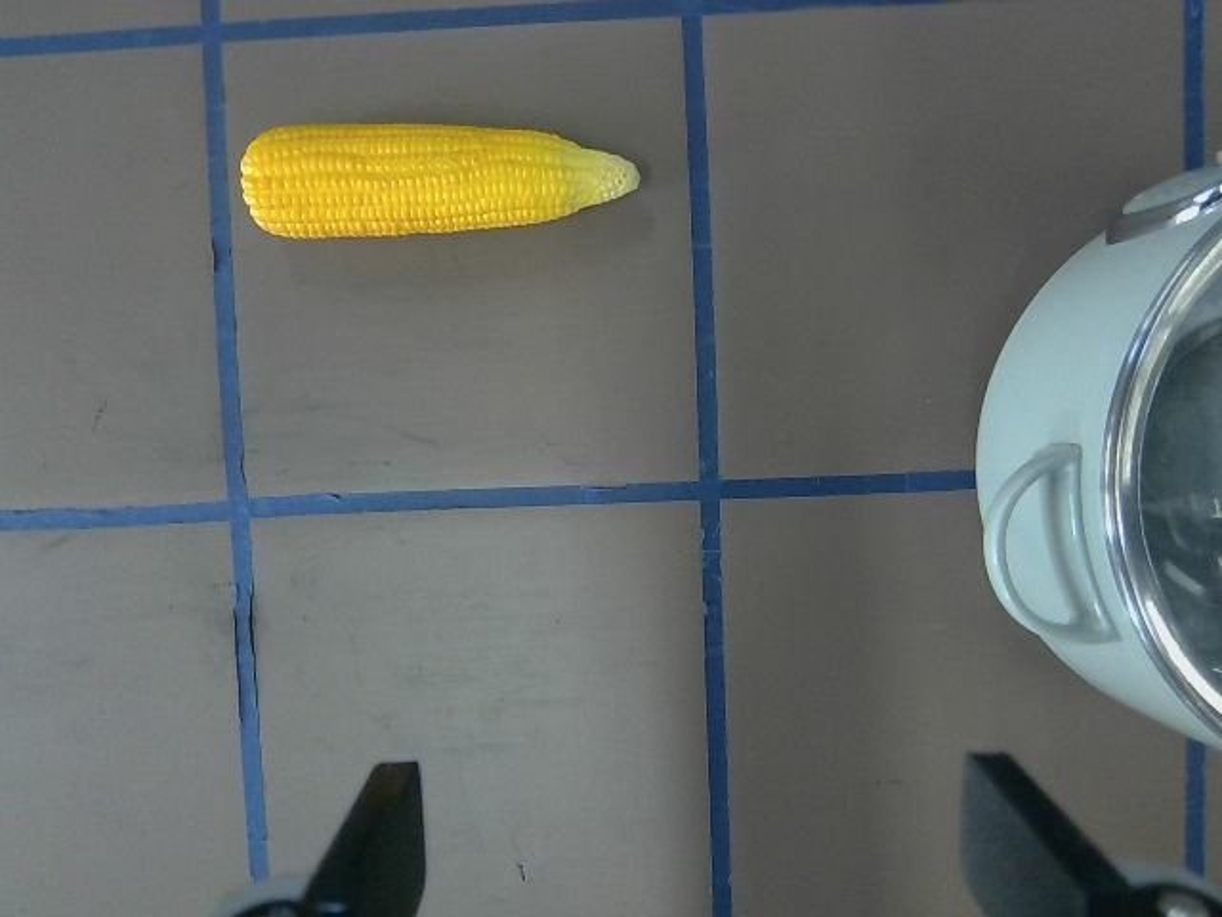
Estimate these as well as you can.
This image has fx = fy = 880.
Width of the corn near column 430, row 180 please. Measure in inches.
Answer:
2 inches.
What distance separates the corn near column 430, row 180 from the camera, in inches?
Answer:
16 inches.
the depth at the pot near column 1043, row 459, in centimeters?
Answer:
33 centimeters.
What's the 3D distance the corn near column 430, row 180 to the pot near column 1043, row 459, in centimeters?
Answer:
28 centimeters.
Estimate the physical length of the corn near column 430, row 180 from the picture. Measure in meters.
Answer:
0.18 meters.
